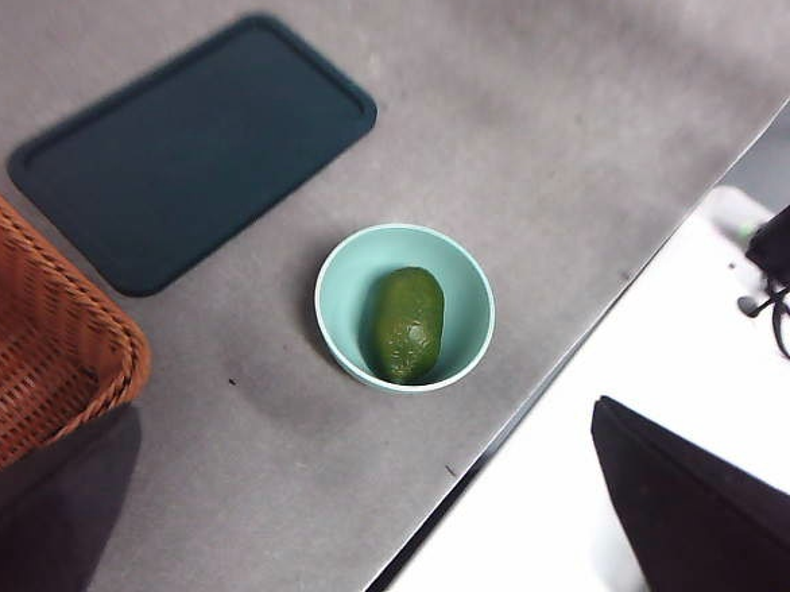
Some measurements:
[request] Is the fingertip distance to the bowl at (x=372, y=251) shorter than 40 centimetres? Return a boolean.
[reply] True
